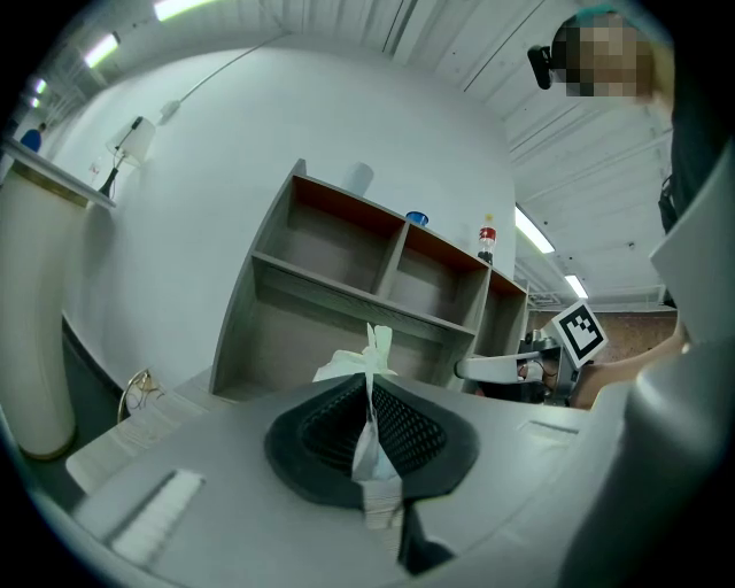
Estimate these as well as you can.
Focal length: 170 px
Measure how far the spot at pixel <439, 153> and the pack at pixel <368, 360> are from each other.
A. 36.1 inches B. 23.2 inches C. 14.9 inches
A
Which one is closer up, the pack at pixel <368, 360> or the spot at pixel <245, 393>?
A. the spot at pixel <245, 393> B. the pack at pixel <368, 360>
B
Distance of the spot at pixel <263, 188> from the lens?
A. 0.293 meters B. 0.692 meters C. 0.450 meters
C
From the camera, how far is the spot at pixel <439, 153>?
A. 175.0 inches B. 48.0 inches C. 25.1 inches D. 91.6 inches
C
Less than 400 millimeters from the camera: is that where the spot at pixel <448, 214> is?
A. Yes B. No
B
